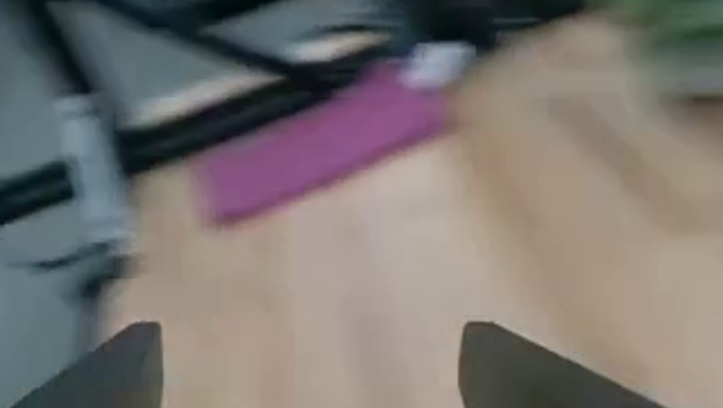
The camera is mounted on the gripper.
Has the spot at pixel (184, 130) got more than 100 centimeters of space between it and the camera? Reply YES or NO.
NO.
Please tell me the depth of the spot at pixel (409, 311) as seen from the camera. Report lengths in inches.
19.3
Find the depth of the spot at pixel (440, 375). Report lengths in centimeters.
44.1
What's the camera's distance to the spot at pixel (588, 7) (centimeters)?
75.1
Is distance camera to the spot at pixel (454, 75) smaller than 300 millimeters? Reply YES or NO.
NO.
